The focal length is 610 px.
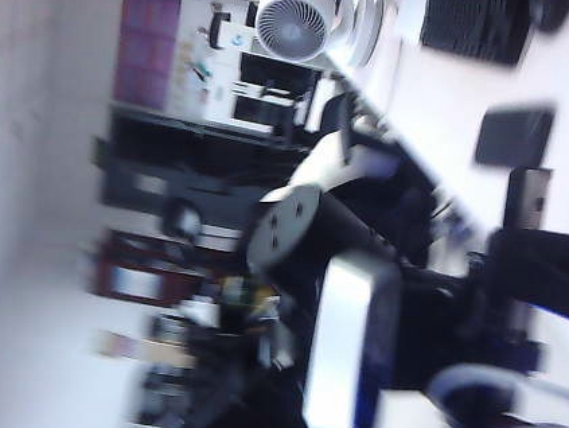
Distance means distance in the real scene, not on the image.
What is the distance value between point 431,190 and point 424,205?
0.244 ft

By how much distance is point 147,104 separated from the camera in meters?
5.509

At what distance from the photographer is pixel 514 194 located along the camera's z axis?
0.281 m

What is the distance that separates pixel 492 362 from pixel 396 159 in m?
1.918

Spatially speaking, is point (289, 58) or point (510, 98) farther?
point (289, 58)

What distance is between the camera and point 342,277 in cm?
24.0

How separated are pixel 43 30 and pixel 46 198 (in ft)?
4.814

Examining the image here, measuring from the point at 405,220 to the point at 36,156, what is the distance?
4.366 meters

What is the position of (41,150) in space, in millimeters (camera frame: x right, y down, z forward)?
(-2203, -576, 5556)

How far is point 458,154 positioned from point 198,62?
4764 millimetres

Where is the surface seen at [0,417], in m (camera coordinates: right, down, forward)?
(-1.885, 1.354, 4.011)

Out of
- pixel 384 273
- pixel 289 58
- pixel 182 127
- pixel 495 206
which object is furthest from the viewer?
pixel 182 127

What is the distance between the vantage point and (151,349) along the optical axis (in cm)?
457.1

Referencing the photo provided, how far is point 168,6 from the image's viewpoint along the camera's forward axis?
211.60 inches

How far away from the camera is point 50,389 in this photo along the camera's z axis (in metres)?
4.298

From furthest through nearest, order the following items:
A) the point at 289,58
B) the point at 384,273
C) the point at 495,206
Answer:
the point at 289,58
the point at 495,206
the point at 384,273

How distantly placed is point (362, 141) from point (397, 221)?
0.297 meters

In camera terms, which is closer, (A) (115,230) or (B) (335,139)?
(B) (335,139)

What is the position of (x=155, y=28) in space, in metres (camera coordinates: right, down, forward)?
(-1.127, -1.611, 5.410)

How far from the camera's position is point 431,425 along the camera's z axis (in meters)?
2.559

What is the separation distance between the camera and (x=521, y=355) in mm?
282

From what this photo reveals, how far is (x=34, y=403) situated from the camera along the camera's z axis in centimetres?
417.6
